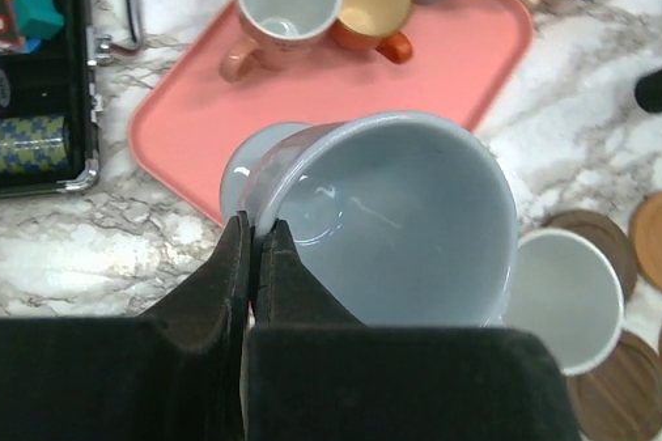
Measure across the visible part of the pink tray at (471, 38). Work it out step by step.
Actual span ≈ 34.7 cm
Opposite edges: (131, 148), (518, 3)
Apparent span = √((518 - 131)² + (148 - 3)²) = 413 px
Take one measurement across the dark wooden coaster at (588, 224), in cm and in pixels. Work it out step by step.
Actual span ≈ 7.7 cm
Opposite edges: (567, 212), (636, 278)
Apparent span = √((636 - 567)² + (278 - 212)²) = 95 px
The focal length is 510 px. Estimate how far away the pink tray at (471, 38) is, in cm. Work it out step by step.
Distance = focal length × actual span / apparent span = 510 × 34.7 / 413 = 42.8 cm
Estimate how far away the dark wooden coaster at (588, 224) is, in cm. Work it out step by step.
Distance = focal length × actual span / apparent span = 510 × 7.7 / 95 = 41.3 cm
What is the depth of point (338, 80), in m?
0.42
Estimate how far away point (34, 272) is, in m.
0.37
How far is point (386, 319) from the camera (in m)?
0.17
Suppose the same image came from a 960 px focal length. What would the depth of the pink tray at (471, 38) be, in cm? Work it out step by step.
Distance = focal length × actual span / apparent span = 960 × 34.7 / 413 = 80.7 cm
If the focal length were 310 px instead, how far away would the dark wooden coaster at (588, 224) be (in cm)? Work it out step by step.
Distance = focal length × actual span / apparent span = 310 × 7.7 / 95 = 25.1 cm
